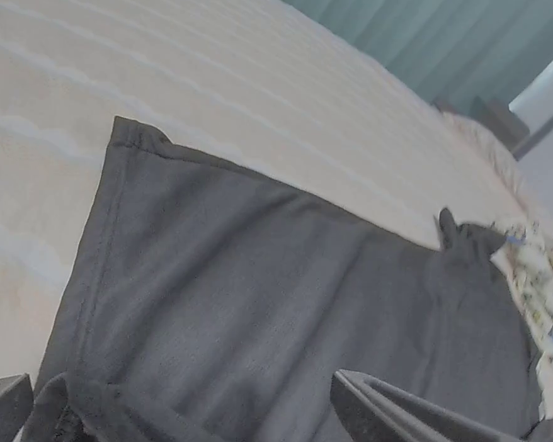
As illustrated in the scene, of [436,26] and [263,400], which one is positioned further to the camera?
[436,26]

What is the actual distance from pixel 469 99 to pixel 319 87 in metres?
1.63

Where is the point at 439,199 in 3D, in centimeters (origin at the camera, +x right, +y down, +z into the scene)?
(27.1, -3.3, 54.0)

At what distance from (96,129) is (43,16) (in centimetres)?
17.8

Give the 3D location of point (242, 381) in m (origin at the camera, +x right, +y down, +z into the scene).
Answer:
(-0.013, 0.076, 0.146)

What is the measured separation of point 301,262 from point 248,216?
1.81 inches

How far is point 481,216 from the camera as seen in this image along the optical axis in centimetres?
67.3

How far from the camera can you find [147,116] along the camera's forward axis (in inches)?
8.90

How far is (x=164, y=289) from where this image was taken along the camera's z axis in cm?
14.9

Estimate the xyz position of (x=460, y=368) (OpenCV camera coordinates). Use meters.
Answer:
(0.168, 0.126, 0.271)

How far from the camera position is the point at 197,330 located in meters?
0.15

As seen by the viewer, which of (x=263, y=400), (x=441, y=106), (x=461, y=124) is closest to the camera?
(x=263, y=400)

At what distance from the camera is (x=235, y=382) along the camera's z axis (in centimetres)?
14.4

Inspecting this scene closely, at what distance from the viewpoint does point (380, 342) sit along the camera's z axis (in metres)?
0.22

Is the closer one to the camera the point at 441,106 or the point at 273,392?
the point at 273,392

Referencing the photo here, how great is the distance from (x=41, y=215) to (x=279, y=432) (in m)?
0.16

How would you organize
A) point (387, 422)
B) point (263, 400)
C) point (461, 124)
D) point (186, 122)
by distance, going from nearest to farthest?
1. point (387, 422)
2. point (263, 400)
3. point (186, 122)
4. point (461, 124)

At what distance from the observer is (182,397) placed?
0.12 metres

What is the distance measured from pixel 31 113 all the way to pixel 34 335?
14.4 centimetres

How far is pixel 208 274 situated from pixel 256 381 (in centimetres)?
6.0

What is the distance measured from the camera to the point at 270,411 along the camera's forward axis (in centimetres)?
14.6

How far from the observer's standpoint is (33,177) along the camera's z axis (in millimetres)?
141

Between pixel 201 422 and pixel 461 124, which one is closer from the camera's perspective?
pixel 201 422
